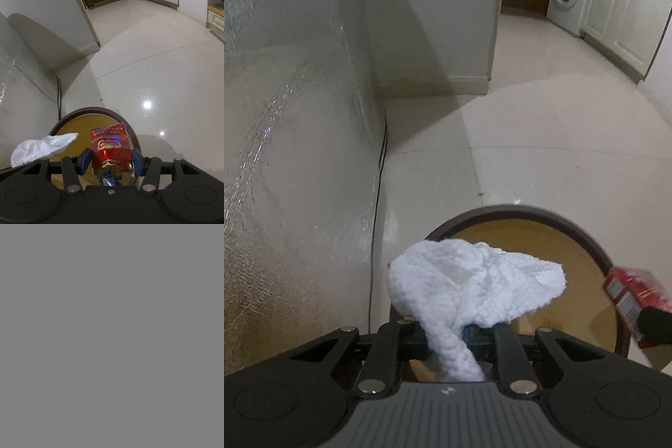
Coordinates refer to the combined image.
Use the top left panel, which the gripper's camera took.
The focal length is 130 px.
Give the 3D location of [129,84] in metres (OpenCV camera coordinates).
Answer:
(0.087, -0.141, 0.652)

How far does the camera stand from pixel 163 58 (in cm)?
68.6

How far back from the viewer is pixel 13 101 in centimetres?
36.1

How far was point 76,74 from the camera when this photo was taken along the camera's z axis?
819 millimetres

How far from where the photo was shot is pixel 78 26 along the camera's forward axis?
70.6 centimetres

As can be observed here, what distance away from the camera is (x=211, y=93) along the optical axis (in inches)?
19.48

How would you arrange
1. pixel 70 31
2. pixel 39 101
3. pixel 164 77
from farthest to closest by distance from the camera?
pixel 70 31
pixel 164 77
pixel 39 101

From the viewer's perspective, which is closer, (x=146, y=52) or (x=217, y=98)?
(x=217, y=98)

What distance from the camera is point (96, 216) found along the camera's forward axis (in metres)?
0.037

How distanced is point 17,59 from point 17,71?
0.078 meters

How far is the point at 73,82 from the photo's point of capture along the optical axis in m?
0.784

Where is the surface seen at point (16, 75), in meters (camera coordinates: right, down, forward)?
(-0.393, -0.158, 0.408)

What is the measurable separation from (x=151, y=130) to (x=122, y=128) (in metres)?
0.379

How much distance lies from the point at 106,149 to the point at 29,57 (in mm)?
701

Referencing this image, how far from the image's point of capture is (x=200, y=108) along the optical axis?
48.2 centimetres

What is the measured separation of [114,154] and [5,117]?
0.383 m

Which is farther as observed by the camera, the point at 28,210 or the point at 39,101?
the point at 39,101
